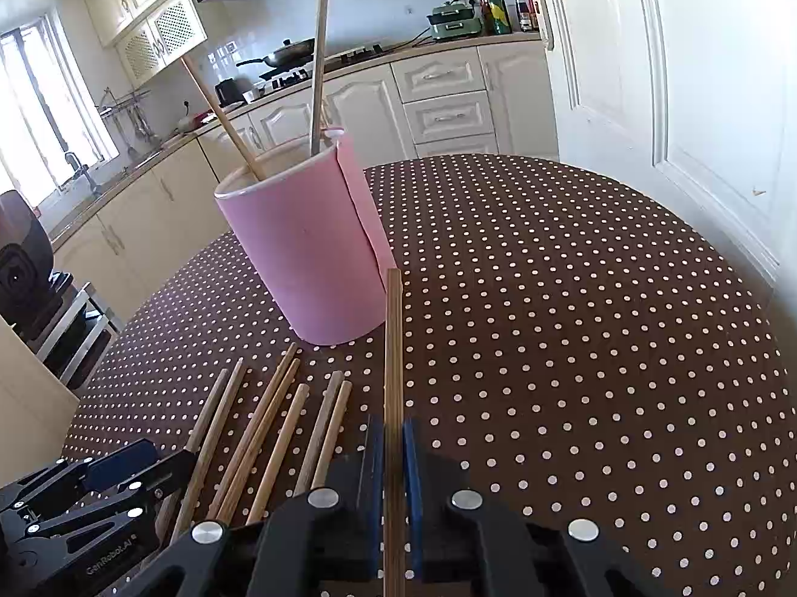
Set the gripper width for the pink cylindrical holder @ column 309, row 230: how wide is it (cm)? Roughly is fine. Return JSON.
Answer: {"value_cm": 7}
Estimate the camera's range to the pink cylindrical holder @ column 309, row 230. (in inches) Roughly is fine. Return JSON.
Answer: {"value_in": 7}
